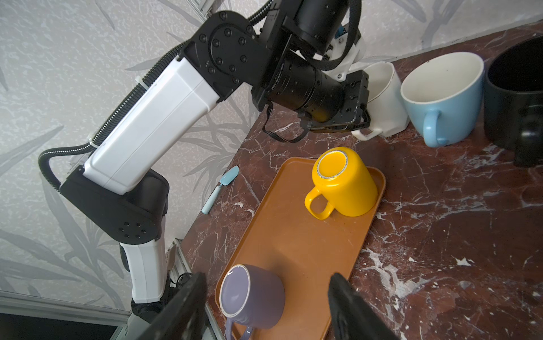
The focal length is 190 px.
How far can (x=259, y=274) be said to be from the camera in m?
0.335

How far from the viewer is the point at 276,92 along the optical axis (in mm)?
219

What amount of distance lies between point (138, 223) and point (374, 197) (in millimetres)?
365

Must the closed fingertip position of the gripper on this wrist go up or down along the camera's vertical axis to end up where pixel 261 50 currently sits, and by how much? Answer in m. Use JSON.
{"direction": "up", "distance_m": 0.160}

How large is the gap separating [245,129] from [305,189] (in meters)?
0.535

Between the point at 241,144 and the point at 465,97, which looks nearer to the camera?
the point at 465,97

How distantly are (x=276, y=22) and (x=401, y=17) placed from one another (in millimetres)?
434

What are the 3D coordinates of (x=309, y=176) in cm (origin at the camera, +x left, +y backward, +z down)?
(-10.9, -46.1, 1.2)

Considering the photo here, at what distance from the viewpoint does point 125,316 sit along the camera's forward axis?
0.699 m

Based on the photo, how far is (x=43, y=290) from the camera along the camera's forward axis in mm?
576

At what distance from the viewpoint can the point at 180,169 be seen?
756 millimetres

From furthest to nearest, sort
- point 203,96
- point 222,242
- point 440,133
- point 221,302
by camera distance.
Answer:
1. point 222,242
2. point 221,302
3. point 440,133
4. point 203,96

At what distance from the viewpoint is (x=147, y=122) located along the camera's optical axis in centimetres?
20.7

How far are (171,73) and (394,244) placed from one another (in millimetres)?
356

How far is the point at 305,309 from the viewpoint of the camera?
0.315 m

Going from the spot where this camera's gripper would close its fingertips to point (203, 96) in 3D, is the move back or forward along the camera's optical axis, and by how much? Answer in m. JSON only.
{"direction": "forward", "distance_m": 0.107}

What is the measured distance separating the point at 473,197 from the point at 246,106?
0.792 m

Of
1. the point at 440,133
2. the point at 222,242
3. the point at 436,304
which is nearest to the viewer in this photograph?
the point at 436,304

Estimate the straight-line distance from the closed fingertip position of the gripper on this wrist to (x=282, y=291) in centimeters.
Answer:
30.1

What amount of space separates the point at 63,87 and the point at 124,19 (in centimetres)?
26.2

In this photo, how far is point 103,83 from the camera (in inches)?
23.25

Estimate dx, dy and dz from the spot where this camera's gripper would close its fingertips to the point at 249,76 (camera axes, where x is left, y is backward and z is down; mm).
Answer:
(14, -101, -142)

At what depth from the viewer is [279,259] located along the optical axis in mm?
396

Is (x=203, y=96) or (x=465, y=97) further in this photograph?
(x=465, y=97)

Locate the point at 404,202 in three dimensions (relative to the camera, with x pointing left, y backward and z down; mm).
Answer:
(-223, -302, 46)

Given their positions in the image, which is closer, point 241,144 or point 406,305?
point 406,305

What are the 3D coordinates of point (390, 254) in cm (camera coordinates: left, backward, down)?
(-18.6, -28.0, 11.4)
